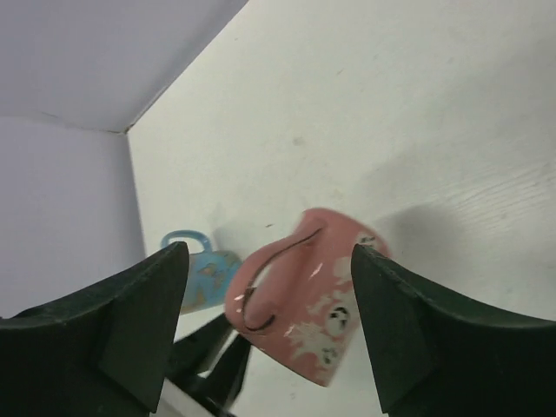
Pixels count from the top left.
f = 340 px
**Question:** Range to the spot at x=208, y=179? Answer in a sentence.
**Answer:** The camera sees the spot at x=208, y=179 at a depth of 60.1 centimetres.

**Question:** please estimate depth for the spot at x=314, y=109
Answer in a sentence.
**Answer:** The spot at x=314, y=109 has a depth from the camera of 44.4 centimetres.

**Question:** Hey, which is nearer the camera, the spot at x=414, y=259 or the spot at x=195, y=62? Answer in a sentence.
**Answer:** When the spot at x=414, y=259 and the spot at x=195, y=62 are compared by distance to the camera, the closer is the spot at x=414, y=259.

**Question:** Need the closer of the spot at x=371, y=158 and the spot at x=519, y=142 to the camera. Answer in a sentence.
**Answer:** Of the spot at x=371, y=158 and the spot at x=519, y=142, the lower depth value goes to the spot at x=519, y=142.

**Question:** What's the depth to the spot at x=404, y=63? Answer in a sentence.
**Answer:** Along the camera's viewing axis, the spot at x=404, y=63 is 36.2 centimetres out.

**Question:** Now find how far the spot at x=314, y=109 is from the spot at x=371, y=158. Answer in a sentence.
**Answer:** The estimated distance from the spot at x=314, y=109 to the spot at x=371, y=158 is 10.9 centimetres.

